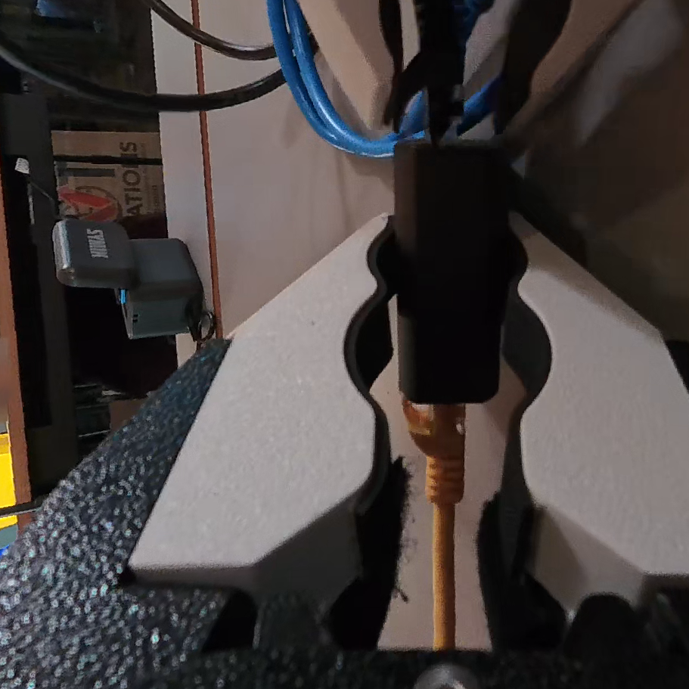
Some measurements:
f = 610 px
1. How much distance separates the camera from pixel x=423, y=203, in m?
approximately 0.110 m
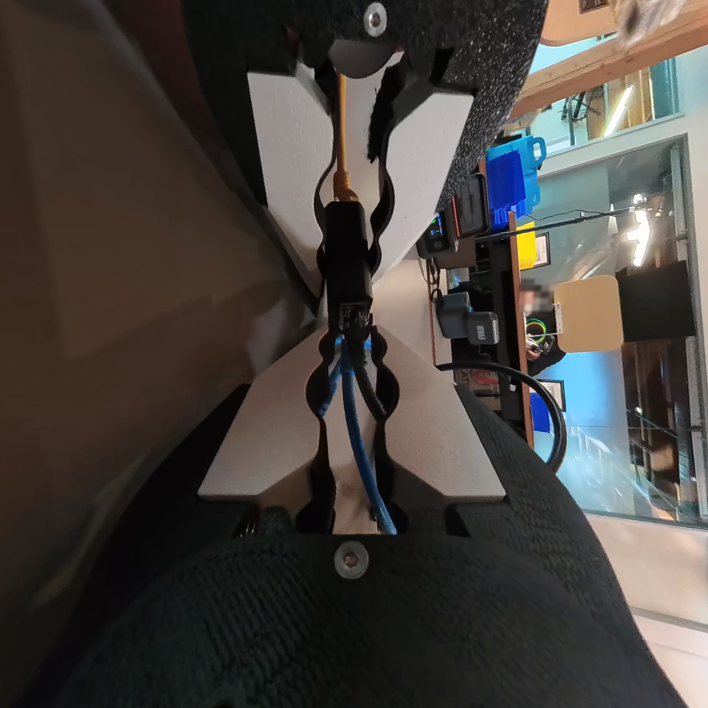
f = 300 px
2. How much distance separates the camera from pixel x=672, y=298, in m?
approximately 1.149 m
